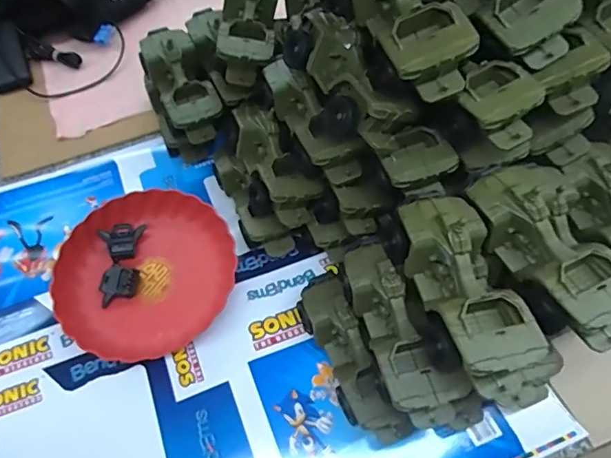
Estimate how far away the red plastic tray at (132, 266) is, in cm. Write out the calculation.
Edges: (52, 275), (235, 275)
Actual span ≈ 25.3 cm
Span in pixels = 235 - 52 = 183 px
Focal length ≈ 470 px
Depth = focal length * actual span / span in pixels = 470 * 25.3 / 183 = 65.0 cm
